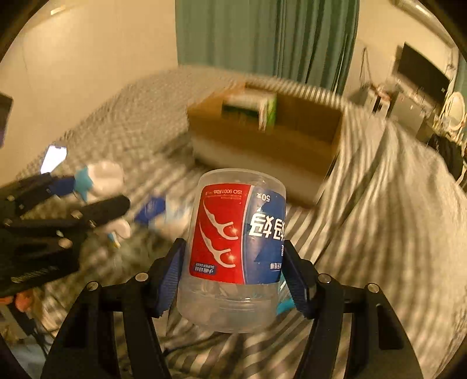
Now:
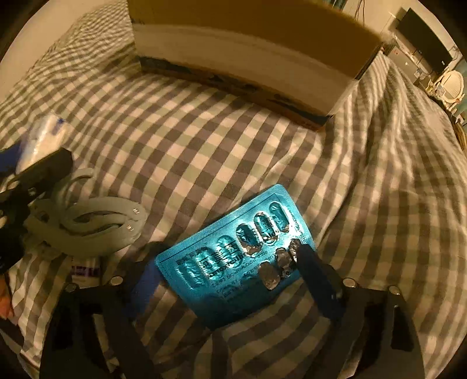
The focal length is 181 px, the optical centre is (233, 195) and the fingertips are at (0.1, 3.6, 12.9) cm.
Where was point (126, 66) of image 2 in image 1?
[184, 156]
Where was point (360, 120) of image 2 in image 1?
[342, 196]
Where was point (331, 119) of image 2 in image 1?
[317, 203]
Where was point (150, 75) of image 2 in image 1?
[203, 167]
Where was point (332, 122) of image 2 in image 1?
[319, 204]
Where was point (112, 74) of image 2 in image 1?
[175, 162]
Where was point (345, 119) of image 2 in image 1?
[329, 199]
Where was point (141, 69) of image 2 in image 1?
[195, 161]
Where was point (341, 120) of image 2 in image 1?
[325, 200]
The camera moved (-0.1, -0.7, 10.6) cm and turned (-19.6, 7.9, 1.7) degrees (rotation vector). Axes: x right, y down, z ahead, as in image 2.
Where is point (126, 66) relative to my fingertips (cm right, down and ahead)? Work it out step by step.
In image 1: (184, 156)
Lens distortion: too large to triangulate
Depth by eye ≈ 14.8 cm
Right of the camera ≈ -13.2 cm
Down from the camera ≈ -15.9 cm
Offset = (right, down, depth) - fingertips = (-13.2, -15.9, 14.8) - (0.1, 3.6, 12.9) = (-13.3, -19.5, 1.9) cm
Between the fingers? no
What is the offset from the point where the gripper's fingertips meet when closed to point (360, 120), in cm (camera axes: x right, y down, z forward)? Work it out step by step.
In image 1: (342, 196)
Lens distortion: too large to triangulate
Depth by eye ≈ 14.1 cm
Right of the camera ≈ 13.3 cm
Down from the camera ≈ -7.9 cm
Offset = (right, down, depth) - fingertips = (13.3, -7.9, 14.1) - (0.1, 3.6, 12.9) = (13.2, -11.5, 1.2) cm
Between the fingers? no
